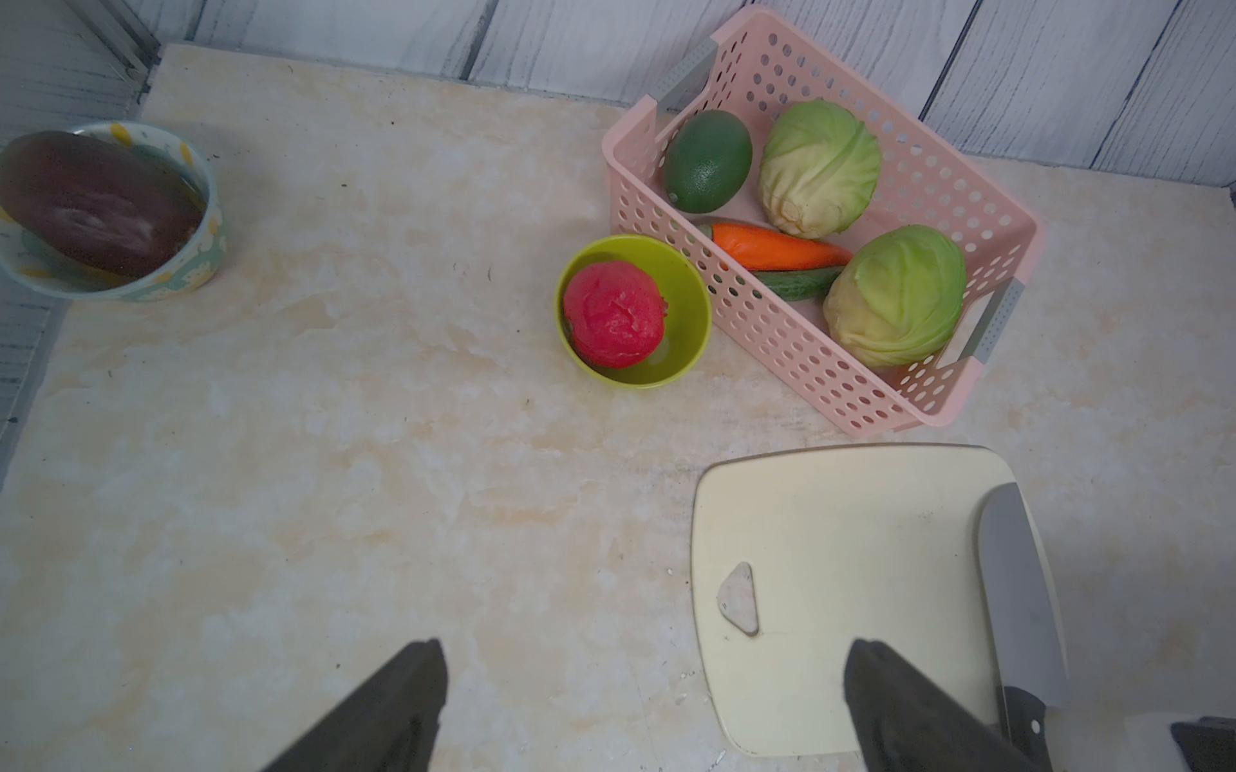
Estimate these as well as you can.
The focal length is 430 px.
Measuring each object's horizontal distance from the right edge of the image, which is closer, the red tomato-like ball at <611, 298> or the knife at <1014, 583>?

the knife

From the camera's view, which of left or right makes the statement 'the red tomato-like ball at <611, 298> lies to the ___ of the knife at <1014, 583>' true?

left

